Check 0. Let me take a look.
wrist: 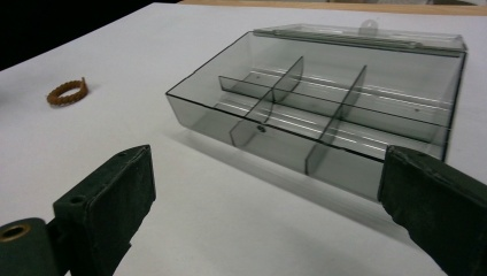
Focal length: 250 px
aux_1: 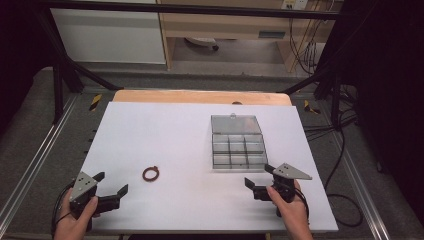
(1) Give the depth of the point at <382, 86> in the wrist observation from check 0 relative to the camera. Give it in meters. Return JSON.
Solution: {"result_m": 0.219}
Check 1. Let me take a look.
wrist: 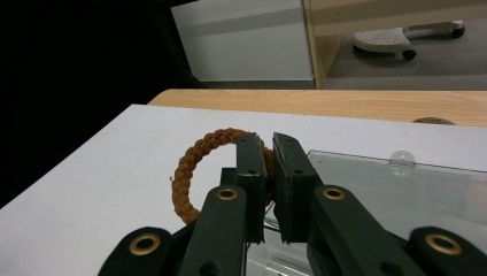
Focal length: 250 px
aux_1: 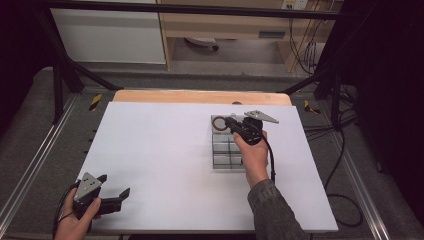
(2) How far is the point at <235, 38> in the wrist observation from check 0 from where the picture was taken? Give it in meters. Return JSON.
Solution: {"result_m": 0.368}
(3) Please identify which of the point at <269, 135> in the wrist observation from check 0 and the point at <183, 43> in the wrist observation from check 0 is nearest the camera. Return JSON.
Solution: {"result": "point at <269, 135> in the wrist observation from check 0"}
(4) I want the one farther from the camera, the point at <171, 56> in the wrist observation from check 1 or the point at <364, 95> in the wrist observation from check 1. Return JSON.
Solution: {"result": "point at <171, 56> in the wrist observation from check 1"}
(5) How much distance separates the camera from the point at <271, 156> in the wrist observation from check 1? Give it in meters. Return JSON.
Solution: {"result_m": 0.097}
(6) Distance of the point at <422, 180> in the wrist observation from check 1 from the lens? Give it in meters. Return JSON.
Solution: {"result_m": 0.225}
